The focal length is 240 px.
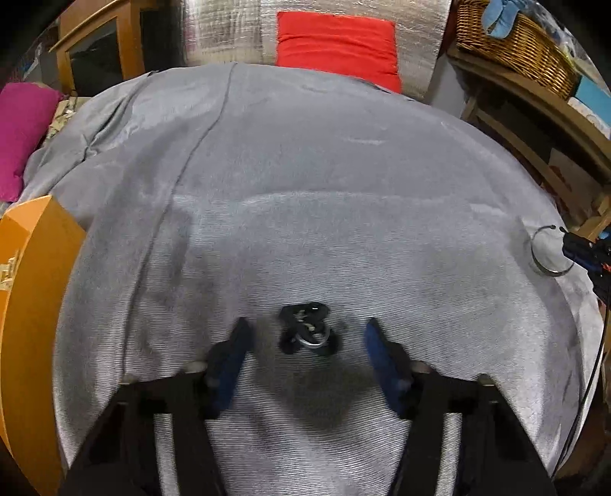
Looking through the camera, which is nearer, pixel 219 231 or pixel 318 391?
pixel 318 391

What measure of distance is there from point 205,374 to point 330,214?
0.147 m

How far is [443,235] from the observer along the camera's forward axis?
0.581 feet

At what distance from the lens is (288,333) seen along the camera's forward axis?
125 millimetres

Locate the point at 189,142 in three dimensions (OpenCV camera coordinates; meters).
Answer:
(-0.154, -0.160, 0.257)

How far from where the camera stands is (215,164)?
22.6cm

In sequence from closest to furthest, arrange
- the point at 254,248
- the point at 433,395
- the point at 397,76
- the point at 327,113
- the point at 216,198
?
the point at 433,395
the point at 254,248
the point at 216,198
the point at 327,113
the point at 397,76

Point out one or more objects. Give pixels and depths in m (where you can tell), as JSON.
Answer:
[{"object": "magenta cushion", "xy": [23, 129]}, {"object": "grey cloth", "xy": [305, 190], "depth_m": 0.201}, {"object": "orange wooden box", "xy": [27, 305]}, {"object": "wicker basket", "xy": [523, 45]}, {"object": "thin silver bangle", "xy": [542, 253]}, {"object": "red cushion", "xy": [338, 45]}]

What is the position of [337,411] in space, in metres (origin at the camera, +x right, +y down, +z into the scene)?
(0.017, 0.078, 0.104)

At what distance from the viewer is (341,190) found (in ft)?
0.664

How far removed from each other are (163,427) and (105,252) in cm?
14.1

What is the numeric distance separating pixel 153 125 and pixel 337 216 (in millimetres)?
401

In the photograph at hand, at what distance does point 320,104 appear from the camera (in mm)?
362

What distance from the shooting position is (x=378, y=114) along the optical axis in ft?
1.139

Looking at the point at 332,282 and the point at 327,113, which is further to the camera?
the point at 327,113

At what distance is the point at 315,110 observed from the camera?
0.335 metres

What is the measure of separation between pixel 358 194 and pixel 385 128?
19.5cm

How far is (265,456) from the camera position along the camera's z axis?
8.7cm
